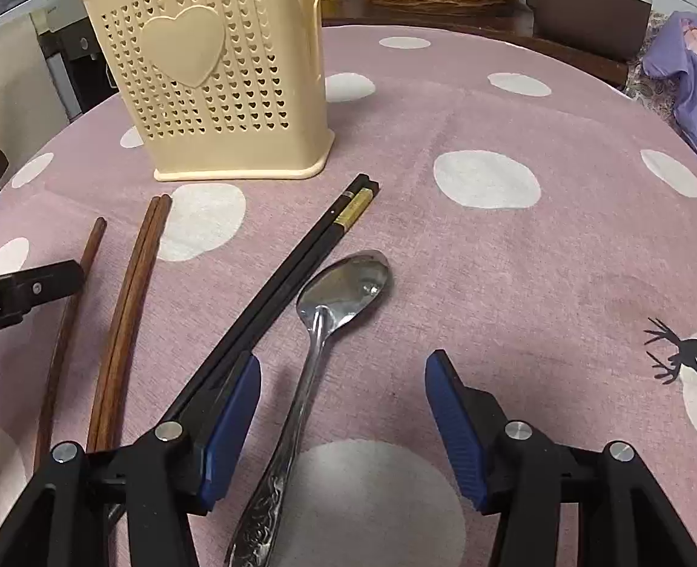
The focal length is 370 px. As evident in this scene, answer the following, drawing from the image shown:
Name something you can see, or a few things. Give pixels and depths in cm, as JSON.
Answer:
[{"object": "spoon", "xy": [318, 352], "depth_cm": 14.3}, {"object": "cream holder", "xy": [215, 79], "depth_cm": 17.8}]

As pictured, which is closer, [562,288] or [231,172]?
[562,288]

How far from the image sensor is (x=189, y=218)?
0.211 m

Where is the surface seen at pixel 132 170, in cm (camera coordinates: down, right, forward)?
(-9.2, -18.0, 26.2)

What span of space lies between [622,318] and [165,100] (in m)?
0.283

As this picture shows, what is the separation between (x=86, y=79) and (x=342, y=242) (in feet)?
3.229

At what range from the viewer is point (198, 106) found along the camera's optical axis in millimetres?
194

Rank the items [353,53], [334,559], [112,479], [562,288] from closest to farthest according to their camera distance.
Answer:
[112,479], [334,559], [562,288], [353,53]

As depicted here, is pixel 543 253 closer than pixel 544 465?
No

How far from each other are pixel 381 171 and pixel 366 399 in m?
0.145

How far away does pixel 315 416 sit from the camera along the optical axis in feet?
0.432

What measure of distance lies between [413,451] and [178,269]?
0.146 m

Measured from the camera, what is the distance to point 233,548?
0.320 ft

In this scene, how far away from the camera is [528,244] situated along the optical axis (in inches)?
6.95

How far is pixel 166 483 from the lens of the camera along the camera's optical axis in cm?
6.0

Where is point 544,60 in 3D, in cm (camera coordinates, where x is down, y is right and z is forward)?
(-29.2, 26.4, 38.0)

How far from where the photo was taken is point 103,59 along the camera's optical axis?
63.1 cm

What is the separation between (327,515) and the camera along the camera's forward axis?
0.354 ft
